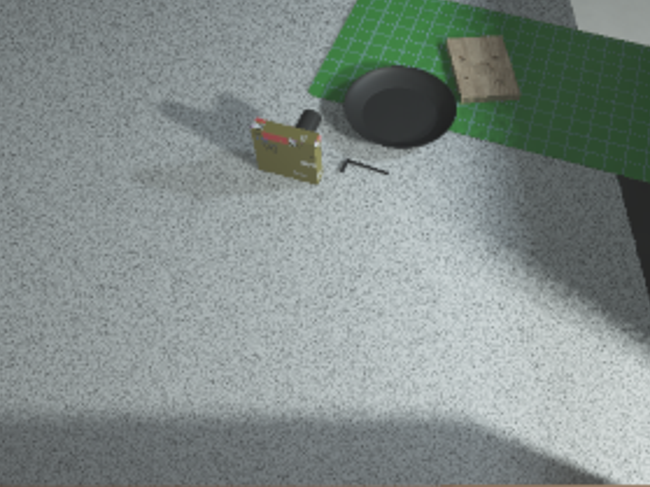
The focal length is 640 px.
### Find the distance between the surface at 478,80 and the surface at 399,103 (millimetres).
158

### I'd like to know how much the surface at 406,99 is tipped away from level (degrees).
2

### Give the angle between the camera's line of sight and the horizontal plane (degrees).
57

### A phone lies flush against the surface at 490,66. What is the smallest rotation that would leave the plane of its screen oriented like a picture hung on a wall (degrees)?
88

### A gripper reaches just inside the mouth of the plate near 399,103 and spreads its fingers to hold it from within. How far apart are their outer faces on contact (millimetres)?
200

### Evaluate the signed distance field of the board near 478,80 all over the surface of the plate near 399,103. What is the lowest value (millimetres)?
21

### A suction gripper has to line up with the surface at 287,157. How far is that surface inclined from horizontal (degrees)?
90

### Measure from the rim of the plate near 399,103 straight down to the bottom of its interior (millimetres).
24

